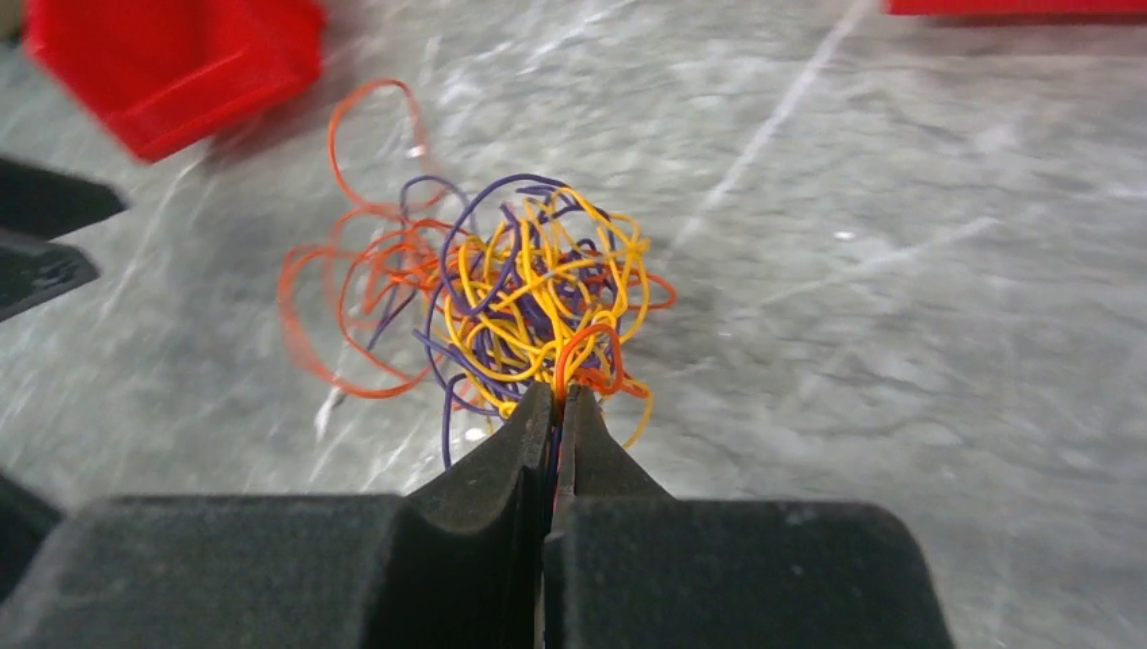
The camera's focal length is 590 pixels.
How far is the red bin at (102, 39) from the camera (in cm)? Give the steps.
Physical span ≈ 12.6 cm
Opposite edges: (60, 80), (313, 80)
Apparent span = 313 - 60 = 253 px
Depth = focal length * physical span / apparent span = 590 * 12.6 / 253 = 29.4 cm
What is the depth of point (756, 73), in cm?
23.5
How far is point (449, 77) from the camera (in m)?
0.290
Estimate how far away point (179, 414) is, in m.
0.331
